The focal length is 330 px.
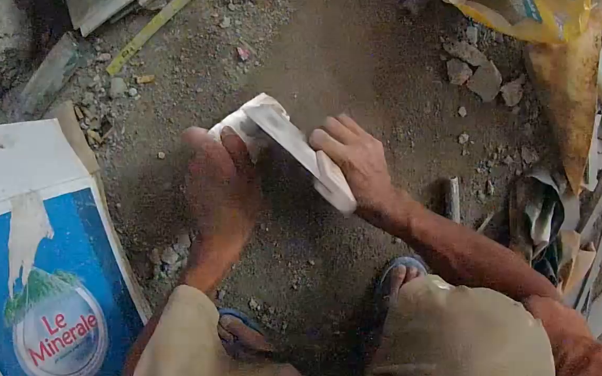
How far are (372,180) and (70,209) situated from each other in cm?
39.4

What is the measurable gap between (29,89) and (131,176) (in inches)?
9.88

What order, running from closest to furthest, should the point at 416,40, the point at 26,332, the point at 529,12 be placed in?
the point at 26,332 → the point at 529,12 → the point at 416,40

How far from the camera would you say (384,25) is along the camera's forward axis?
0.44 metres

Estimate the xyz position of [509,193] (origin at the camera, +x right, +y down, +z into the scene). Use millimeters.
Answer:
(362, 6, 476)

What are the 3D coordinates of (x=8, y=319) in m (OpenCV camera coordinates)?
(-0.319, 0.145, 0.223)

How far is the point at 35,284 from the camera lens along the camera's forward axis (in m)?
0.27

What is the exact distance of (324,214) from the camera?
0.49m

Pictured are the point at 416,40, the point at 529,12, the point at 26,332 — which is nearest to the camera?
the point at 26,332

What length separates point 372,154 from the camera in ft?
1.21

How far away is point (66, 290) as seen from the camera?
30.7 centimetres

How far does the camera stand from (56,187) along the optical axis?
1.113 feet

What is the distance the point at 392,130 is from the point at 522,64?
0.942ft

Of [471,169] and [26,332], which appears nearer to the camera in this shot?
[26,332]

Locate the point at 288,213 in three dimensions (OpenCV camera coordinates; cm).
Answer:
(-1.9, 3.9, 48.8)

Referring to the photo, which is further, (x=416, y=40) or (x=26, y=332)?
(x=416, y=40)

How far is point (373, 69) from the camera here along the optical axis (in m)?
0.45

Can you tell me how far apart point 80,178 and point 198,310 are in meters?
0.29

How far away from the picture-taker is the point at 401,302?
226 mm

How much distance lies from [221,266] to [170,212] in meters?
0.20

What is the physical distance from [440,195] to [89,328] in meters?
0.54

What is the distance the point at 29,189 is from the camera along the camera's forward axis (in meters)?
0.30
